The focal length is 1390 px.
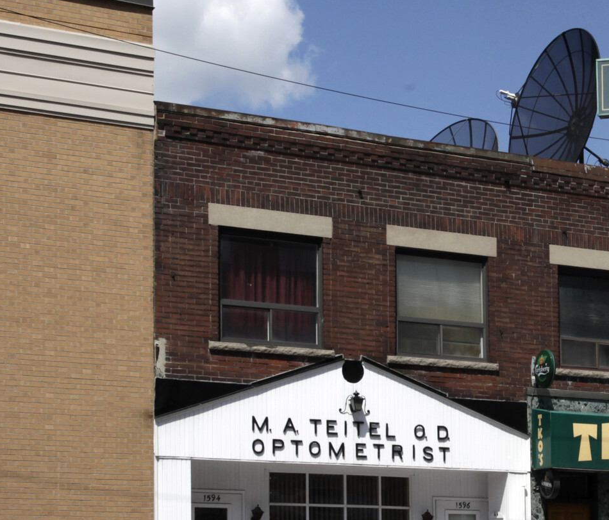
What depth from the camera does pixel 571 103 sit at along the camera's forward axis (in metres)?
25.0

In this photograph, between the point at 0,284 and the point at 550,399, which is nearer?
the point at 0,284

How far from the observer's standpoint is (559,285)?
23.3 meters

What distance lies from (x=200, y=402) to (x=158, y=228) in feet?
8.40

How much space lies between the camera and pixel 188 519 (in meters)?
19.5

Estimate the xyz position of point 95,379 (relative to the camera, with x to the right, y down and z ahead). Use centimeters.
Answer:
(-288, 164, 1917)

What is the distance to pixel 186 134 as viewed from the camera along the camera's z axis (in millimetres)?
20363

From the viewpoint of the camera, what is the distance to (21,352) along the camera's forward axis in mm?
18798

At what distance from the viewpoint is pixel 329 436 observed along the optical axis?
20601mm

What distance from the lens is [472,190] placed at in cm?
2262

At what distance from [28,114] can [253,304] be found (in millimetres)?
4243

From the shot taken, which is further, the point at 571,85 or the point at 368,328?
the point at 571,85

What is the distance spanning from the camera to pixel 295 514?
20.9 meters

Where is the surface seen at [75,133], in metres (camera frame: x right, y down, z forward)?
(-3.21, -1.78, 19.68)

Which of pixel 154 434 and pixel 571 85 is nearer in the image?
pixel 154 434

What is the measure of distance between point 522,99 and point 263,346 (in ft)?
28.0

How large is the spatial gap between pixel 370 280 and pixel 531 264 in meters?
3.05

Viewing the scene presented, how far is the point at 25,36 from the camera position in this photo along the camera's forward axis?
64.2ft

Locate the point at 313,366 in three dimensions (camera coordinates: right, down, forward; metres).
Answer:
(0.13, 1.58, 20.63)

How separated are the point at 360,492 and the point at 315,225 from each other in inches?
165

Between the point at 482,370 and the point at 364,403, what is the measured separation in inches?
89.6
